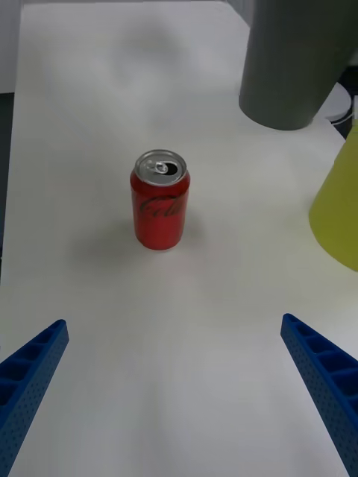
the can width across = 6.0 centimetres.
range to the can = 29.5 centimetres.
